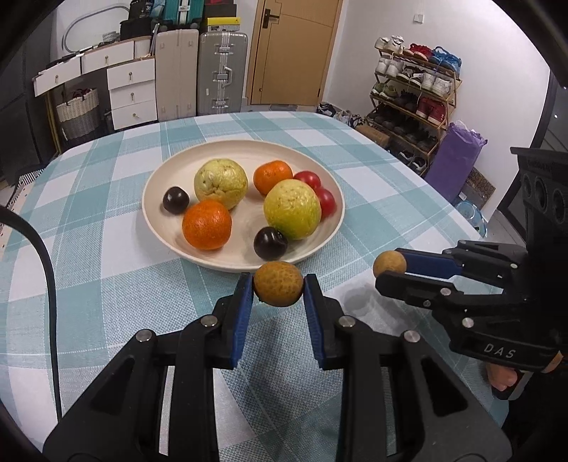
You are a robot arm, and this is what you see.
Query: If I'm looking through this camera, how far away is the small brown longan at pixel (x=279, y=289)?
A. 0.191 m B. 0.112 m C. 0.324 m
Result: B. 0.112 m
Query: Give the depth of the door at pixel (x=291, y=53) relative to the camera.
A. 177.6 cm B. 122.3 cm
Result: A. 177.6 cm
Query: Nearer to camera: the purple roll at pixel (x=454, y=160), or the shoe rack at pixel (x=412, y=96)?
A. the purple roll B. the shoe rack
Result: A. the purple roll
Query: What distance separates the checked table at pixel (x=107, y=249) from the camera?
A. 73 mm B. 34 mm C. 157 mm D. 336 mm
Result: C. 157 mm
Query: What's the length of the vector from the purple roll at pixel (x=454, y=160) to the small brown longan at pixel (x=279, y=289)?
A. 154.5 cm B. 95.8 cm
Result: A. 154.5 cm
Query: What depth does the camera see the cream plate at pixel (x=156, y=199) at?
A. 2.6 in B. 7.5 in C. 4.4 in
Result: B. 7.5 in
